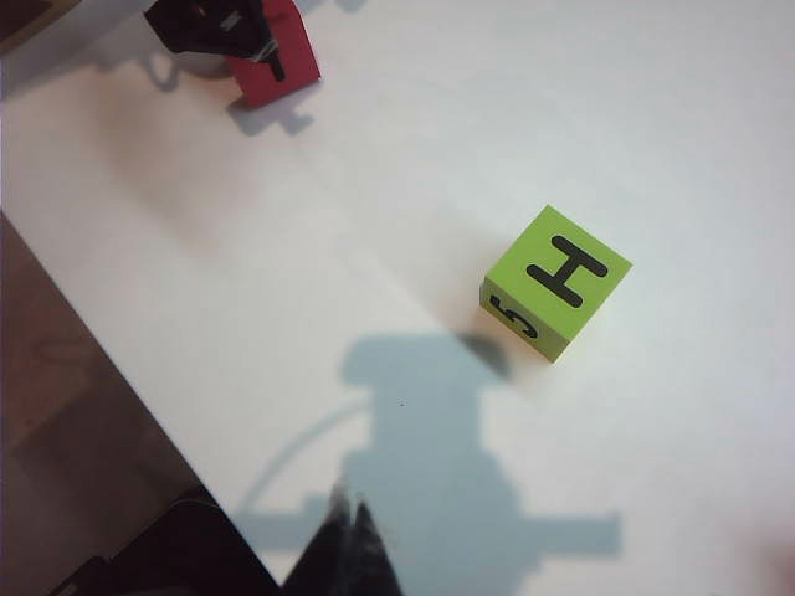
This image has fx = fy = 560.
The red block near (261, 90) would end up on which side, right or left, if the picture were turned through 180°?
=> right
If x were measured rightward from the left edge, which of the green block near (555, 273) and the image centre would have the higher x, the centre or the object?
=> the object
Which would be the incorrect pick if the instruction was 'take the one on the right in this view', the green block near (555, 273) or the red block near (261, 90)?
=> the red block
